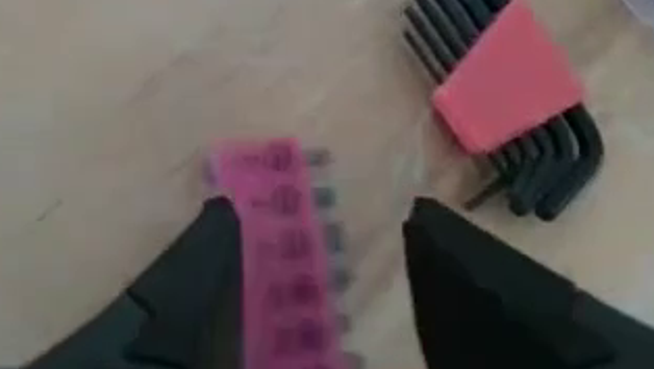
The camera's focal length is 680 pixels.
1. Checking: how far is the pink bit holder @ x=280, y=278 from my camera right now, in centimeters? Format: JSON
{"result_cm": 12.0}
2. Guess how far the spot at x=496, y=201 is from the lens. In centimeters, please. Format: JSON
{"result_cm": 15.5}
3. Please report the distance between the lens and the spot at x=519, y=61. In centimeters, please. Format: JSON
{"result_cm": 15.7}
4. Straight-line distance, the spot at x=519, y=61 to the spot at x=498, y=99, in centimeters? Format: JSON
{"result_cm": 1.2}
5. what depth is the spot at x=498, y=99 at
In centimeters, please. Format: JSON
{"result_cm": 15.2}
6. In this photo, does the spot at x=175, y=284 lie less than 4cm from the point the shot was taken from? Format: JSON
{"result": false}
